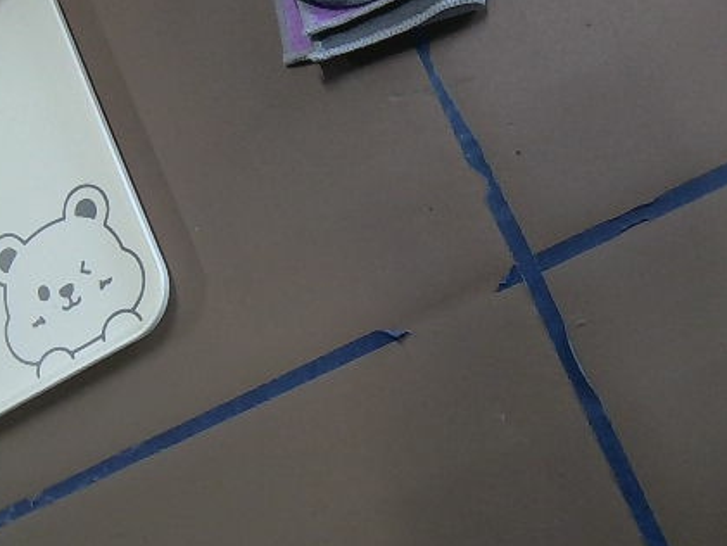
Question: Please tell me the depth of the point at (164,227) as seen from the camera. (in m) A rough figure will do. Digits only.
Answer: 0.49

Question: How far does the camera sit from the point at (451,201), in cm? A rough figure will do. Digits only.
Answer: 43

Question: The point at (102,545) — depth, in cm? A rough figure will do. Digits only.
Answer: 49

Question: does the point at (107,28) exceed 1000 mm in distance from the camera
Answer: no

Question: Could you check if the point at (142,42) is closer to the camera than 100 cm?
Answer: yes

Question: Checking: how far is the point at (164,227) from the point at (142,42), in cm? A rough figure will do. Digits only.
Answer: 12

